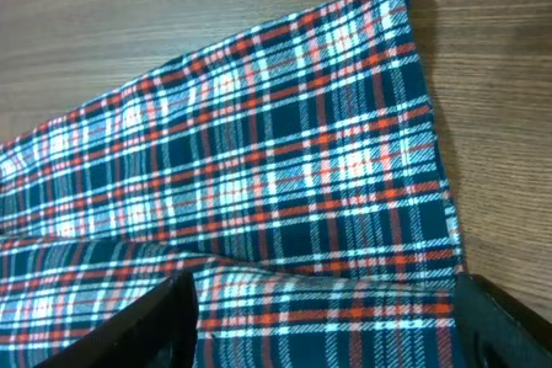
How much do the fingers need to go left or right to get in line with the plaid garment @ <253, 159>, in cm? Answer: Close to 5.4 centimetres left.
Would the gripper still be short of the plaid garment @ <253, 159> after advancing 6.3 centimetres in the direction it points? Write 1 for yes and 0 for no. Answer: 1
